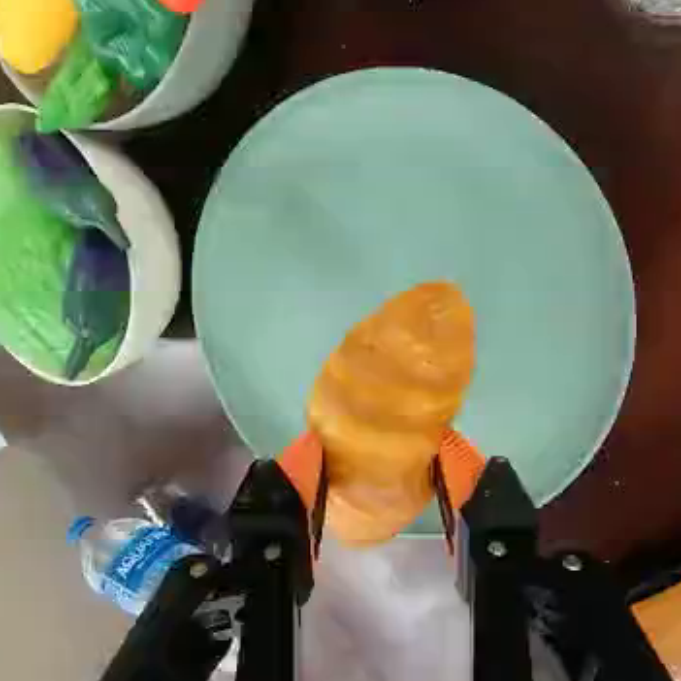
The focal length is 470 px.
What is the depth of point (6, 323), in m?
0.268
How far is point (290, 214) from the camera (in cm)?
26.7
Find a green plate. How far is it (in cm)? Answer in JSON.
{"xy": [389, 179], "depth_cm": 24.2}
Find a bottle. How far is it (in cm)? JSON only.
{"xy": [130, 555], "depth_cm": 36.9}
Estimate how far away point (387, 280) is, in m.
0.261
